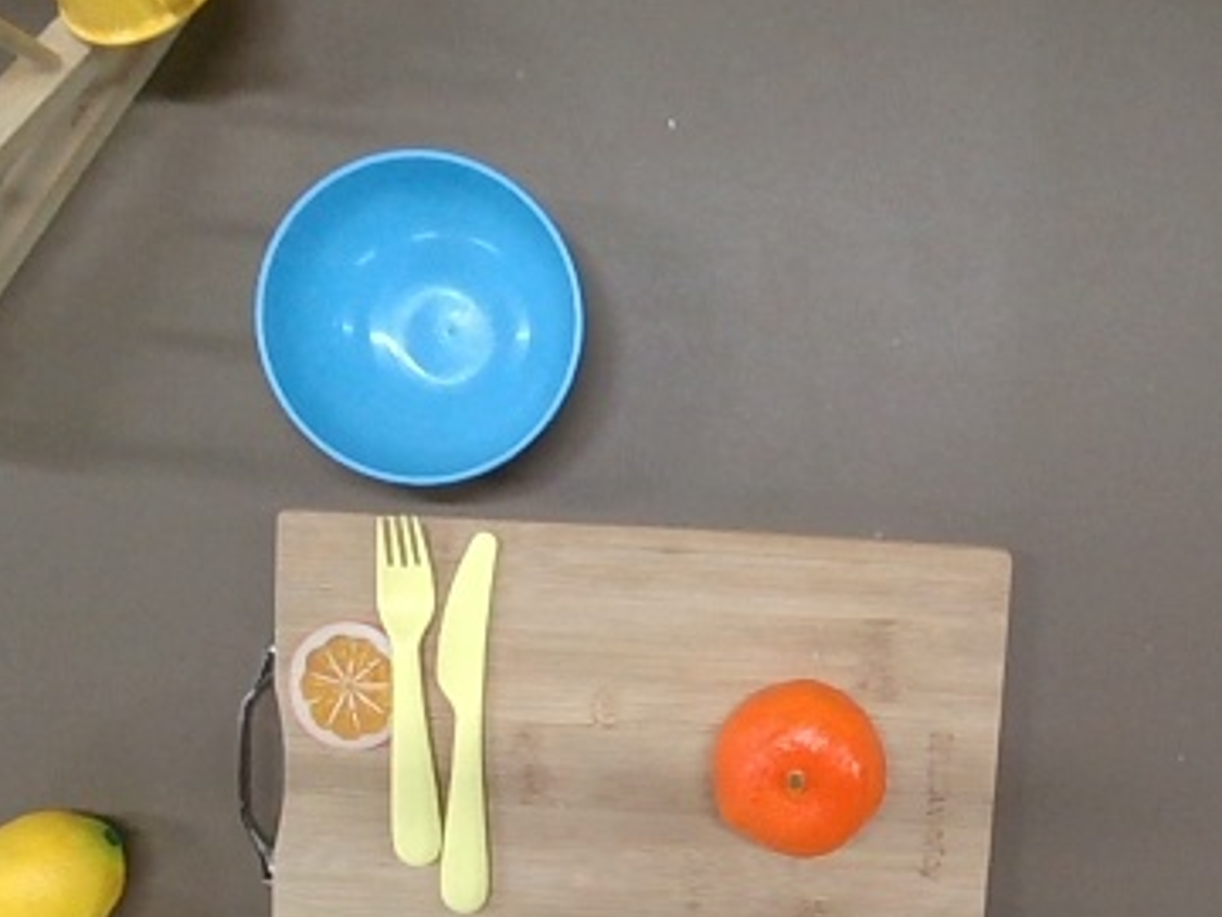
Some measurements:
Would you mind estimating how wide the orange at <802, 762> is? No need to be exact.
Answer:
71 mm
